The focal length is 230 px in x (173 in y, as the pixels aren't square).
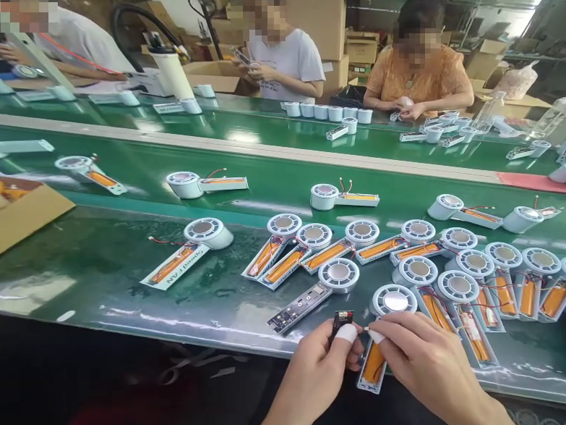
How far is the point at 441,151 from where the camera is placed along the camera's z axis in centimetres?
78.0

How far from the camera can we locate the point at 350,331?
248 millimetres

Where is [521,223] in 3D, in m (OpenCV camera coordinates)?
(0.486, 0.027, 0.356)

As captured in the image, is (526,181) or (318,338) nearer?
(318,338)

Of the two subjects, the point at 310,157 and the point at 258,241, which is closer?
the point at 258,241

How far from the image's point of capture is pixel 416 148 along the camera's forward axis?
2.561 feet

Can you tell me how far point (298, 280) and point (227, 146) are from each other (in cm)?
65.5

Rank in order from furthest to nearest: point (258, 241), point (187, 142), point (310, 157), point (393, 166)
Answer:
point (187, 142) > point (310, 157) > point (393, 166) > point (258, 241)

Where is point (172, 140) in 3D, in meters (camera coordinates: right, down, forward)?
(-0.333, -0.306, 0.897)

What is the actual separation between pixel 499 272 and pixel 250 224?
47.1 cm

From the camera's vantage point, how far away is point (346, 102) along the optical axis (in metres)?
1.492

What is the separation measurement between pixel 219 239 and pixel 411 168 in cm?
58.2

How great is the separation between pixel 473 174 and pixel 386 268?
19.95 inches

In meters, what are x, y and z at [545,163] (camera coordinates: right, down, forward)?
(0.986, -0.258, 0.642)

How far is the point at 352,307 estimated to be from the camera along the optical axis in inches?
14.24

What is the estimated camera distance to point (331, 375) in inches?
8.00

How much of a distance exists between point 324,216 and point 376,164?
33.3 cm

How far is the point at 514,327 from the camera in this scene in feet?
0.811

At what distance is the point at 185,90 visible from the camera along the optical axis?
47.50 inches

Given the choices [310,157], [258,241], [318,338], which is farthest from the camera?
[310,157]

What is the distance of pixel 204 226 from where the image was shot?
43.2cm

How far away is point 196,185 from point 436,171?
2.098 feet
